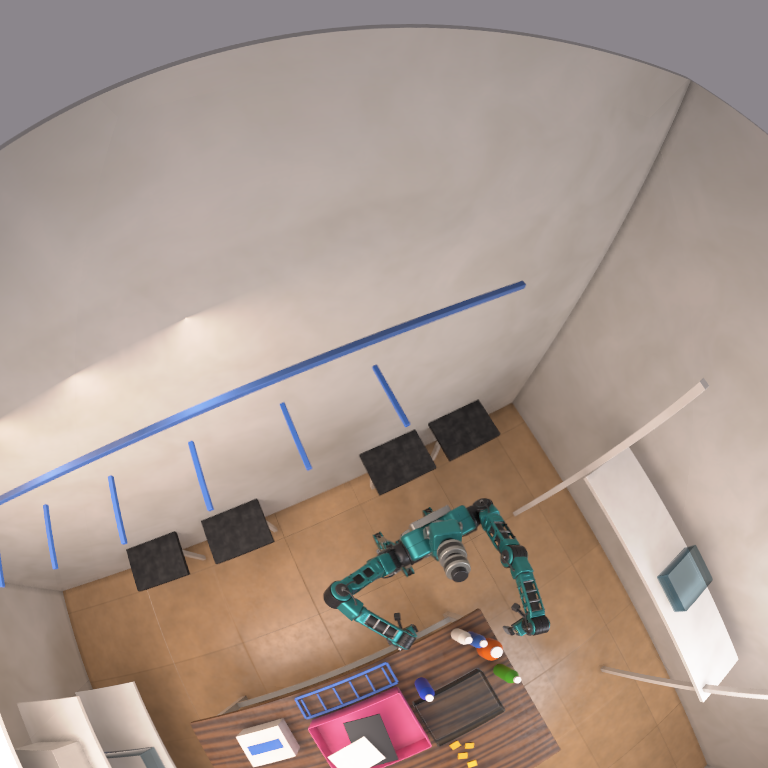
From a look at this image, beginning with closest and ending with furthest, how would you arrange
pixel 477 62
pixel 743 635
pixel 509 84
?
pixel 477 62 < pixel 509 84 < pixel 743 635

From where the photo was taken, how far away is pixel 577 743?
1.806 metres

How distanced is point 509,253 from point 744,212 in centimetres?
100.2

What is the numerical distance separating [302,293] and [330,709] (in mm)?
1881

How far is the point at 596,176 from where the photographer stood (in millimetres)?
1173

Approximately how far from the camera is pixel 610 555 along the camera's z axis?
2.513 metres

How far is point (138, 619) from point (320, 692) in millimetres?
1687

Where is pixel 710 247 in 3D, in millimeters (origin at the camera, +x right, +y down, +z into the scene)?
(1340, -560, 1156)

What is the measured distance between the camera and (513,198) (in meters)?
1.112

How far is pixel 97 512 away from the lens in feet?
4.863

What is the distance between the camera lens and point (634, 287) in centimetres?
164.1

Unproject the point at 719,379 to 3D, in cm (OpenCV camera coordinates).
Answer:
(151.8, -2.0, 132.9)

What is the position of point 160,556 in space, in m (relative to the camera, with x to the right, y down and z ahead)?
(-1.399, 1.080, 2.029)

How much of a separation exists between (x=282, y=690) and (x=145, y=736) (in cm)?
95.5

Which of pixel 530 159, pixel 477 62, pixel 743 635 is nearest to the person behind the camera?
pixel 477 62

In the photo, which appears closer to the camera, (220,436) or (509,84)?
(509,84)

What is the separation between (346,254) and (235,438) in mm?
939

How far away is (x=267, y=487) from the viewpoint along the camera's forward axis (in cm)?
219.4

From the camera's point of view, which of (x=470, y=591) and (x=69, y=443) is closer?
(x=69, y=443)

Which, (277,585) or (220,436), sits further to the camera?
(277,585)

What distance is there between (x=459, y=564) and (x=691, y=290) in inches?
59.12

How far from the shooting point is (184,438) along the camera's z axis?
1366 millimetres

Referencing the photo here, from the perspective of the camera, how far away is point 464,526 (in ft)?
4.871
